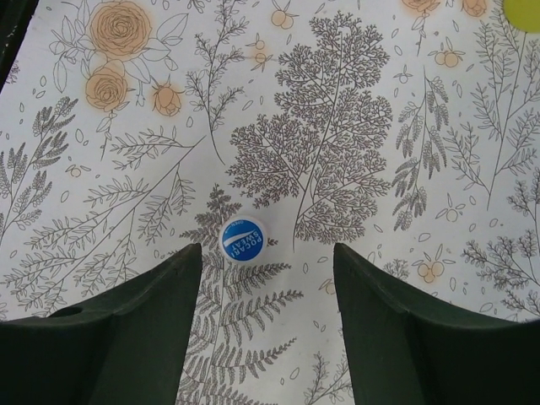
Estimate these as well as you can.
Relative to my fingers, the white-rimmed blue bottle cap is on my left.
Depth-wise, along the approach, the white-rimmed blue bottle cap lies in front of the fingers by 3.1 cm.
